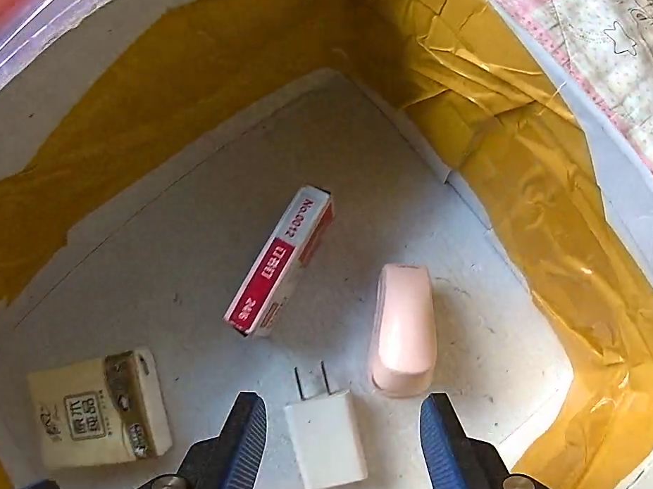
Operator: is a 54 millimetres opening between the fingers too small for the pink stapler at (x=402, y=350)?
A) No
B) Yes
Robot: A
Operator: With the pink stapler at (x=402, y=350) as the goal, is the required motion of the box at (x=272, y=276) to the left or to the right in the image?
A) right
B) left
Robot: A
